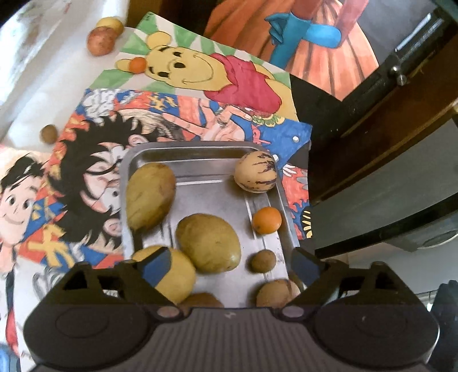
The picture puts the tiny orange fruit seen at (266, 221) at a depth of 242 mm.
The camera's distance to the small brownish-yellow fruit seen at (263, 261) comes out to 229 mm.
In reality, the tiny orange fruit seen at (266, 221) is 35 mm wide.
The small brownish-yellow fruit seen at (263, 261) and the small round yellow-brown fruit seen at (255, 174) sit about 99 mm from each other.
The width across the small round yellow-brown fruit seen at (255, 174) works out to 50 mm.
